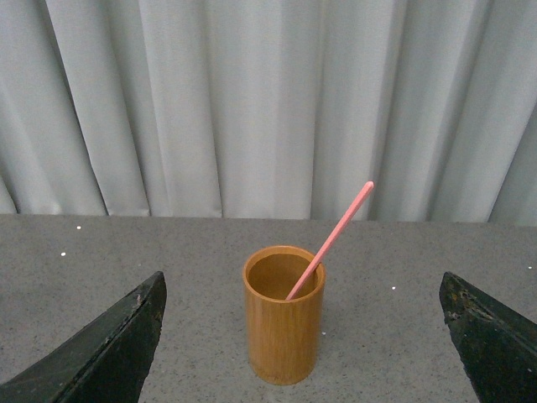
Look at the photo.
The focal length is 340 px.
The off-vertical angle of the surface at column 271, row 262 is 4°.
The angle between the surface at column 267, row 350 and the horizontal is 90°.
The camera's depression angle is 31°.
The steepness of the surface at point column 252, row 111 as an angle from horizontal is 90°.
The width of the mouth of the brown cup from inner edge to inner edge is 74 mm.
